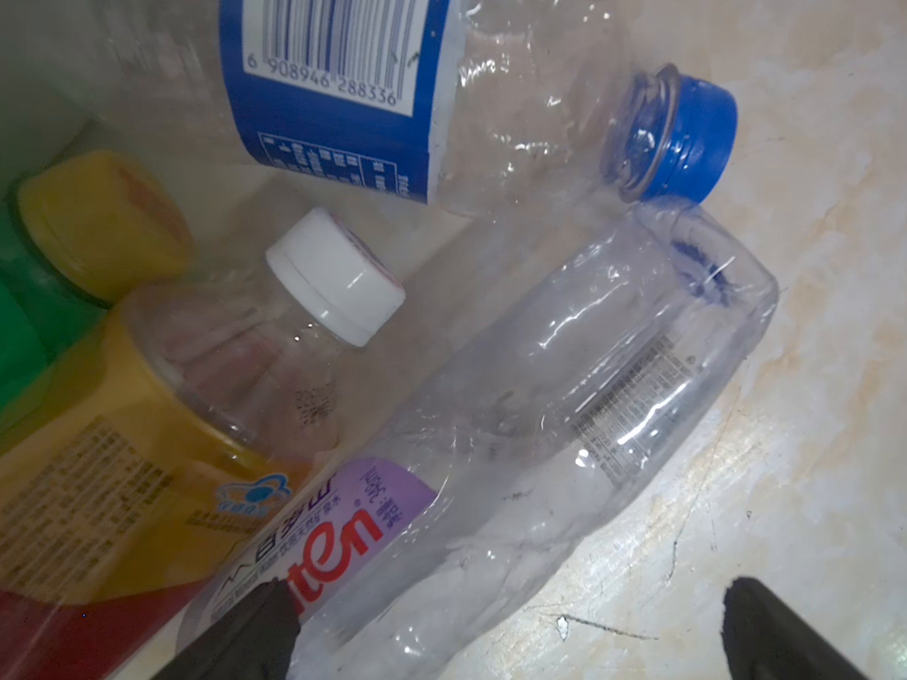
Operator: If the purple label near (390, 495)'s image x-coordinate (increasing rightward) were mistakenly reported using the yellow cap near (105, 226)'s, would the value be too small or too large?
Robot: too small
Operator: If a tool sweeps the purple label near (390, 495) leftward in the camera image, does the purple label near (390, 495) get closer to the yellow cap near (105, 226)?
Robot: yes
